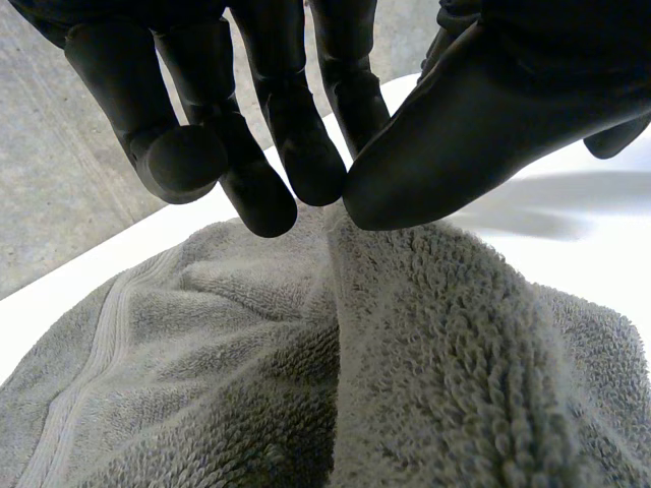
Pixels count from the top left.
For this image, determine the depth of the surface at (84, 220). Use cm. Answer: 61
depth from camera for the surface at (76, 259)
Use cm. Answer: 60
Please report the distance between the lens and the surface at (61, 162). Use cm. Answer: 58
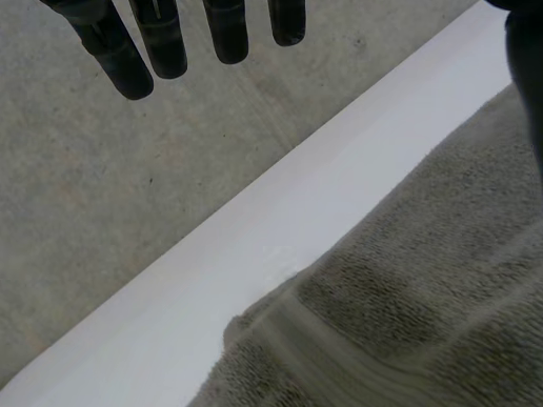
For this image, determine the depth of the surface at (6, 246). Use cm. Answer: 58
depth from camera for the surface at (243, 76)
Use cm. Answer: 65
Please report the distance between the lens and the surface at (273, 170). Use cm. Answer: 66
